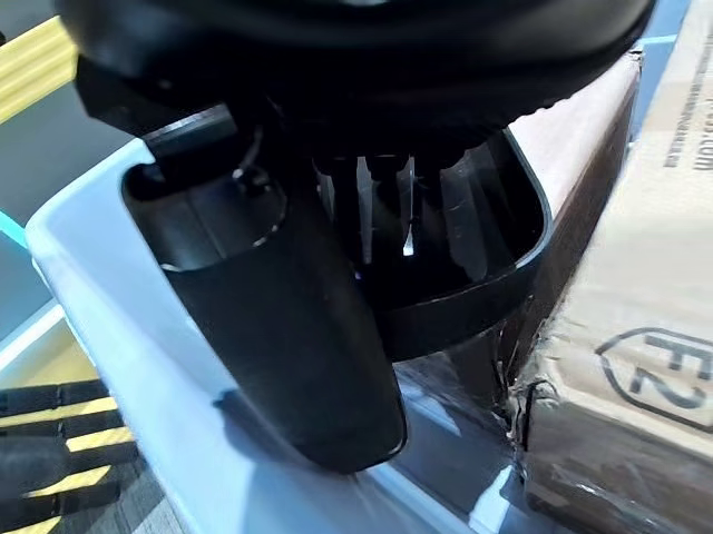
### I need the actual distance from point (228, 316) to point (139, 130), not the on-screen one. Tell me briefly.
Somewhere around 1.3 inches.

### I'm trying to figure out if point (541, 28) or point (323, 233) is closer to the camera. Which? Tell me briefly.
Point (541, 28) sits closer.

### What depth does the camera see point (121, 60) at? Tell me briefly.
Somewhere near 1.7 inches.

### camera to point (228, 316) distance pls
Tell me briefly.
Roughly 2.5 inches from the viewpoint.

